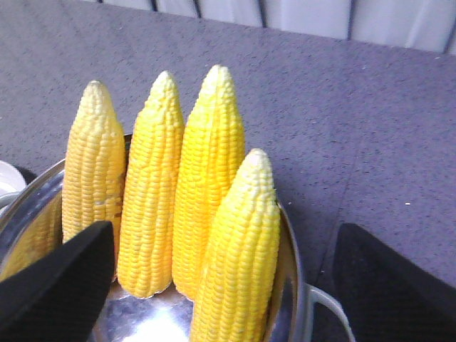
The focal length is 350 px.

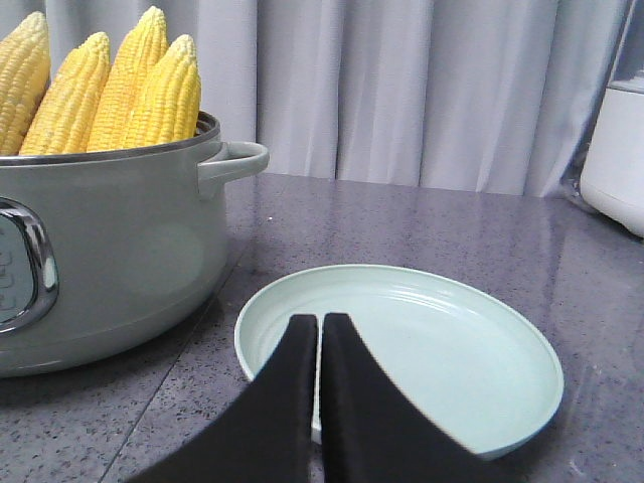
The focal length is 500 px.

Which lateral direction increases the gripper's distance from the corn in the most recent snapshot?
right
